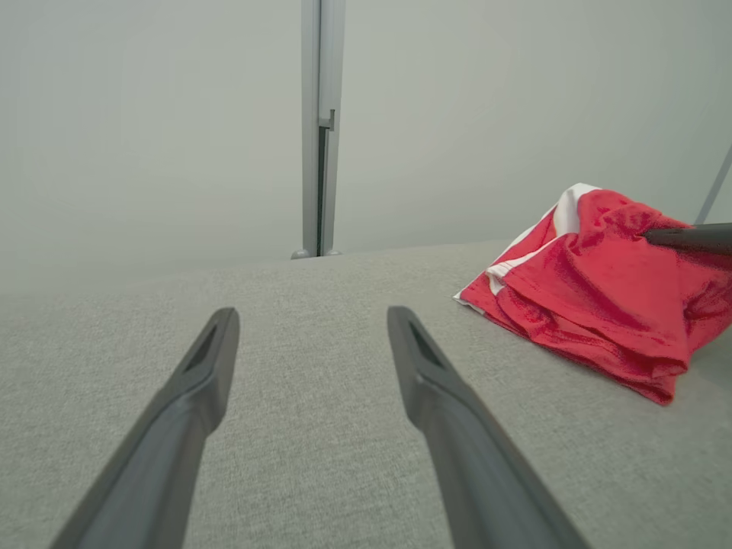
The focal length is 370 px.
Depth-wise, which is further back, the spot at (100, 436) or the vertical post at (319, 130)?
Looking at the spot at (100, 436) and the vertical post at (319, 130), the one further back is the vertical post at (319, 130).

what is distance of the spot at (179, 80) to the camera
The spot at (179, 80) lies at roughly 560mm from the camera.

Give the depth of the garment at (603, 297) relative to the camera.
In this image, the depth of the garment at (603, 297) is roughly 290mm.

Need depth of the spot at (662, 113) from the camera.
Measured from the camera, the spot at (662, 113) is 894mm away.

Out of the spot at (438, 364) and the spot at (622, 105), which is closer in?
In this photo, of the spot at (438, 364) and the spot at (622, 105), the one closer to the camera is the spot at (438, 364).

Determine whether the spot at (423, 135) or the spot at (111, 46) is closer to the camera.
Out of the spot at (423, 135) and the spot at (111, 46), closest to the camera is the spot at (111, 46).

